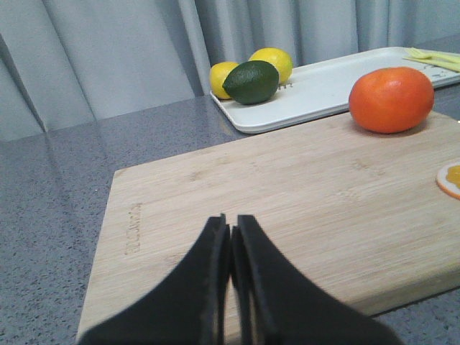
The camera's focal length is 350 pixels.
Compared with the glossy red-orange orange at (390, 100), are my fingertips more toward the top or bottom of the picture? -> bottom
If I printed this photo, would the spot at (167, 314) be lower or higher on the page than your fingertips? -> lower
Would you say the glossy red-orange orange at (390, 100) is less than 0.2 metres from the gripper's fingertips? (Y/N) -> N
